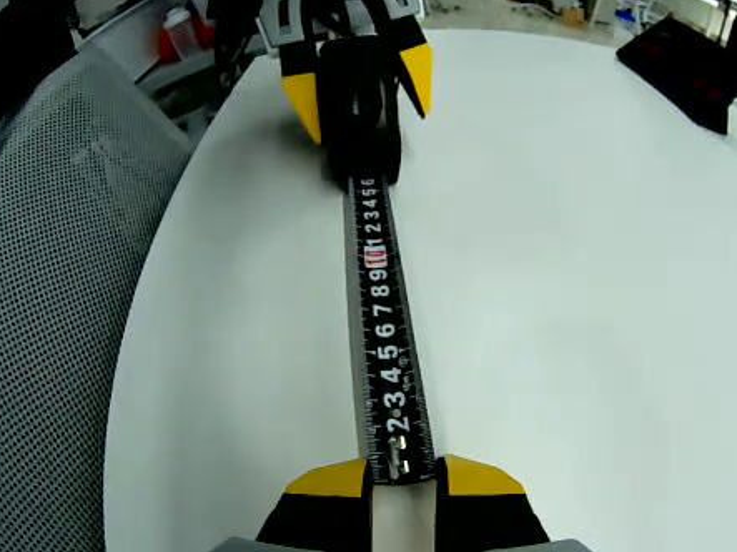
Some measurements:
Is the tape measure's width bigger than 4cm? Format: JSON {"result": false}
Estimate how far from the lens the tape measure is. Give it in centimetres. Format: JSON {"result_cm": 11.8}
